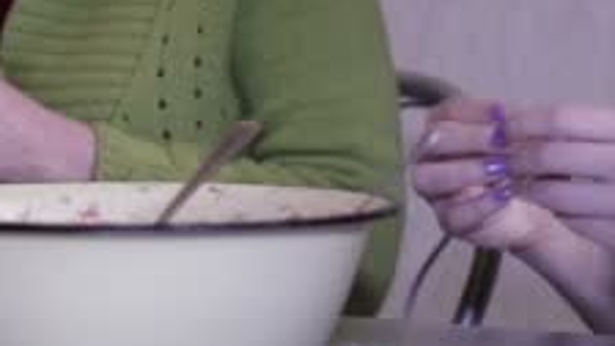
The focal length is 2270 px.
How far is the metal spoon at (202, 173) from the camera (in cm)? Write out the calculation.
Opposite edges: (257, 121), (155, 223)
Physical size across the line of sight ~ 6.9 cm
Apparent size = sqrt((257 - 155)**2 + (223 - 121)**2) = 144 px
Depth = focal length * physical size / apparent size = 2270 * 6.9 / 144 = 108.8 cm
